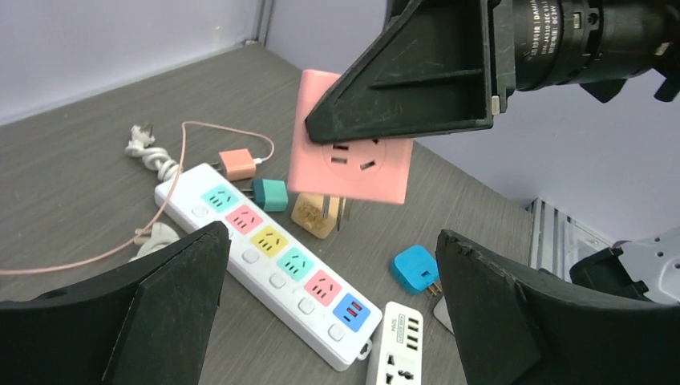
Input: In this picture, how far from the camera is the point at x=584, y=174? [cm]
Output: 66.5 centimeters.
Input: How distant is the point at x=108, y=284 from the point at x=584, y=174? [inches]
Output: 31.1 inches.
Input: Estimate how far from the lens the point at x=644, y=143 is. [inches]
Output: 23.4 inches.
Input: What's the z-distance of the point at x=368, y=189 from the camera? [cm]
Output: 16.8 centimeters.
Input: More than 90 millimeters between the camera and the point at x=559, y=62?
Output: Yep.
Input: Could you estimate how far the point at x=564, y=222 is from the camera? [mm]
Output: 703 millimeters.
